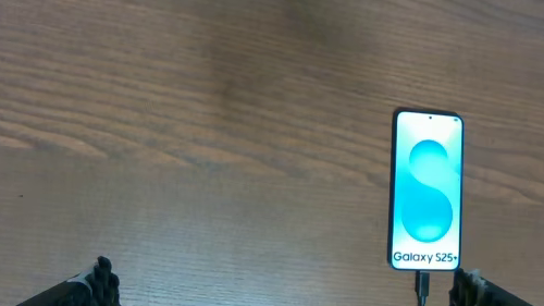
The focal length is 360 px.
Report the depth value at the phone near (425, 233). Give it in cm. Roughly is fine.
35 centimetres
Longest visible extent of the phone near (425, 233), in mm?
157 millimetres
